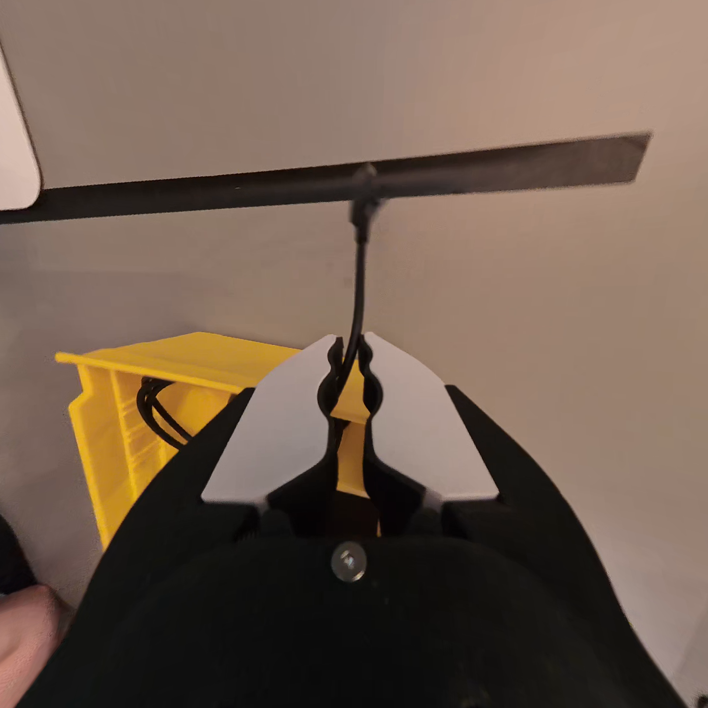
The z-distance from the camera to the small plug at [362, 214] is 20.4 cm.
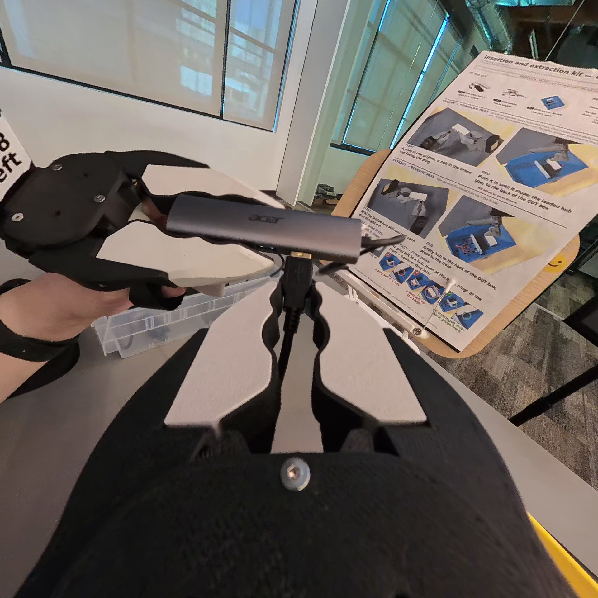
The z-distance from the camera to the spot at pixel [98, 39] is 183.1 cm.
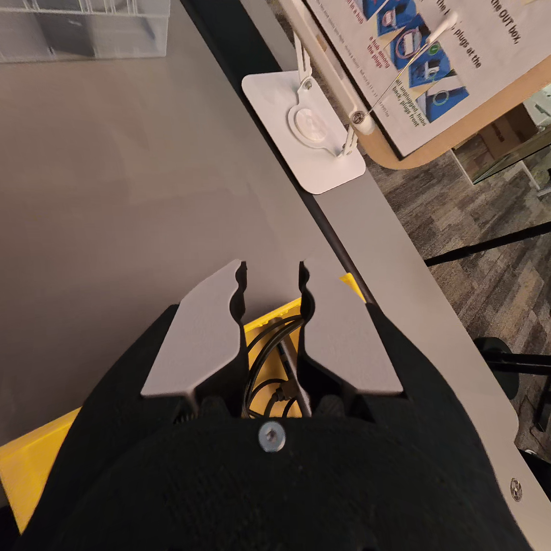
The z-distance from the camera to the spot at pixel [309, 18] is 24.5 cm.
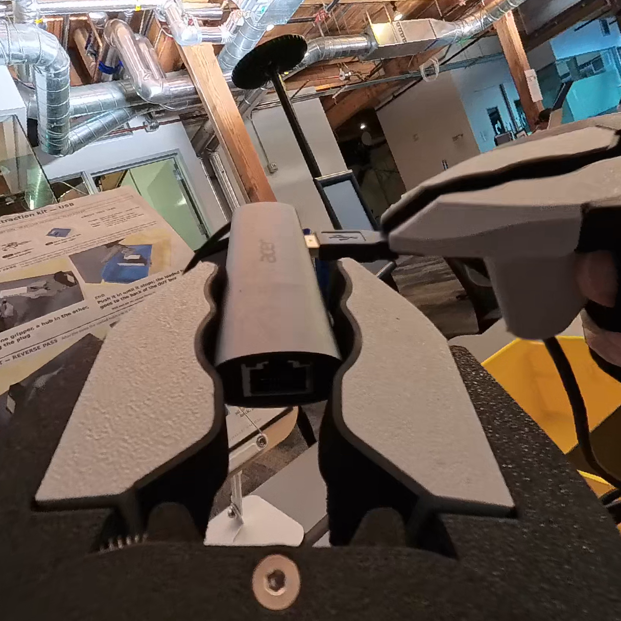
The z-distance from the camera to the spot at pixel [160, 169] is 444.0 cm.
